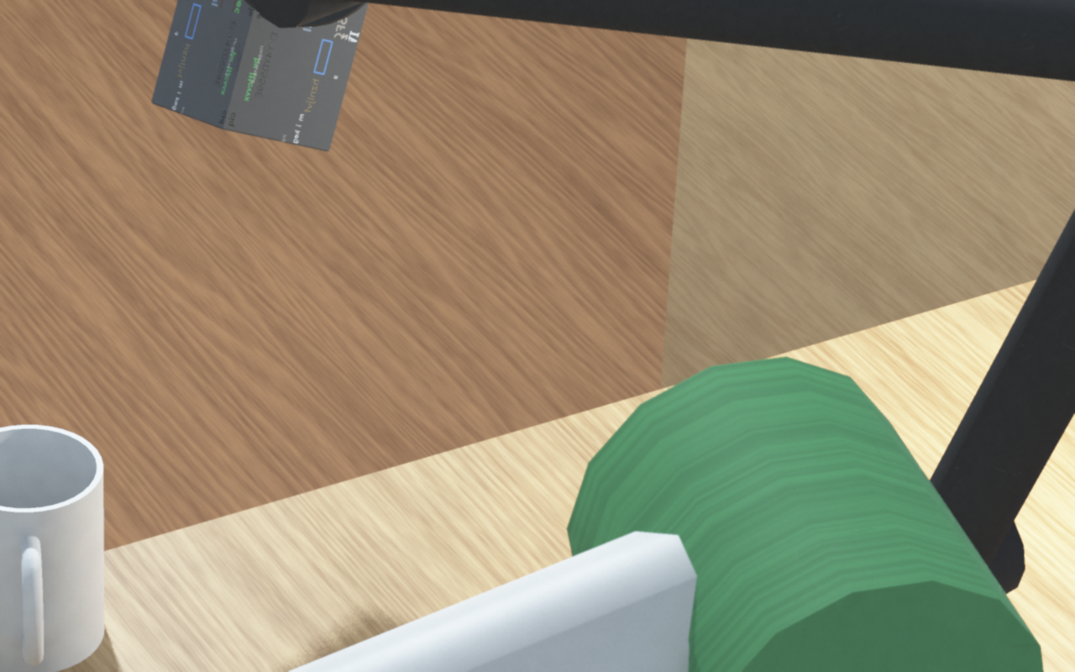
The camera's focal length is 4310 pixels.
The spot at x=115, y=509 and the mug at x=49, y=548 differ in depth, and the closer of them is the mug at x=49, y=548.
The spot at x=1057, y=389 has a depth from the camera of 6.1 ft.
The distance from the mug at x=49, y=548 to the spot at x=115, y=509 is 5.8 ft.
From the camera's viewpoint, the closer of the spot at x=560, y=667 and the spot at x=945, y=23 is the spot at x=560, y=667.
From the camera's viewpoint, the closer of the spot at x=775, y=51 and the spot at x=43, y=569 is the spot at x=43, y=569.
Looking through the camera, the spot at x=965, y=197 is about 11.1 ft away.
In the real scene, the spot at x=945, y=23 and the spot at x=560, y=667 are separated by 2.0 ft, point to point.
